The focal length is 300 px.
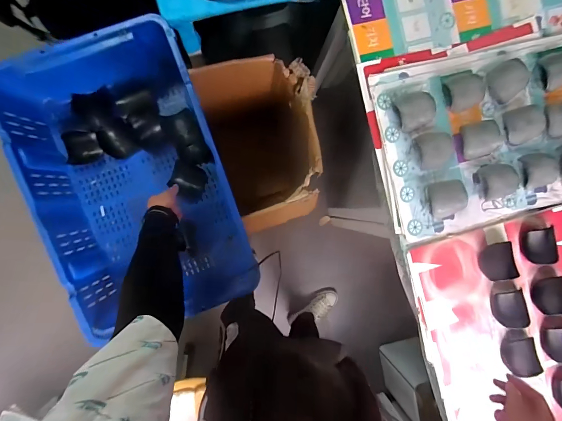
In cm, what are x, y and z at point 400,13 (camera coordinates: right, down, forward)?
(29.5, -48.3, 76.5)

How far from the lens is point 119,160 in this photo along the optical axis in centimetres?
83.7

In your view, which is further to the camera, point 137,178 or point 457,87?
point 137,178

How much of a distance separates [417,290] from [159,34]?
0.877 metres

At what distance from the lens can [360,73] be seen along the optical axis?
74.1 cm

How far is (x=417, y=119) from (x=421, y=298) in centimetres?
43.9

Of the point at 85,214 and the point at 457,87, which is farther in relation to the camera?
the point at 85,214

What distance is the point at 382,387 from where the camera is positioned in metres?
1.538

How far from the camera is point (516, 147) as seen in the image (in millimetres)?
774

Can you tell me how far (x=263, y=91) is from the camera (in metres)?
0.988

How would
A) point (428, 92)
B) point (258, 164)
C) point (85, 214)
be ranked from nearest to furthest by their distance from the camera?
1. point (428, 92)
2. point (85, 214)
3. point (258, 164)

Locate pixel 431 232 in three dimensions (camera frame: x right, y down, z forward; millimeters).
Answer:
(368, 54, 743)

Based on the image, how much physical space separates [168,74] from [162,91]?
45 millimetres

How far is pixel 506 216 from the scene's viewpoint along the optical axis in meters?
0.781

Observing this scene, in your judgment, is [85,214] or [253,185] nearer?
[85,214]

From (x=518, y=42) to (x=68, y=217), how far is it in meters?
1.244

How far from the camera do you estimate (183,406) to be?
0.986 m

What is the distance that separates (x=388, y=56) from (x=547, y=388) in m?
0.963

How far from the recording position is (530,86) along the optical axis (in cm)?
78.2

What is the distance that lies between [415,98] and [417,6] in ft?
0.773

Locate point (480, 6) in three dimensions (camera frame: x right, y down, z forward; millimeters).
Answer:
(507, -516, 790)

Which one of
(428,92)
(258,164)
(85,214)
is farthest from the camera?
(258,164)

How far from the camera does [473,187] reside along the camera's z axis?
754 mm
